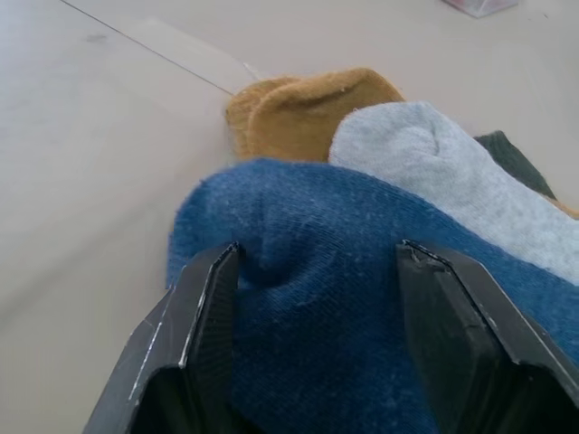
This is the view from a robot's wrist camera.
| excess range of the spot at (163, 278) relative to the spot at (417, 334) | 41mm |
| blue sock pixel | (317, 361) |
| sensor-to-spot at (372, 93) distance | 161mm |
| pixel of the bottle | Bottle not found |
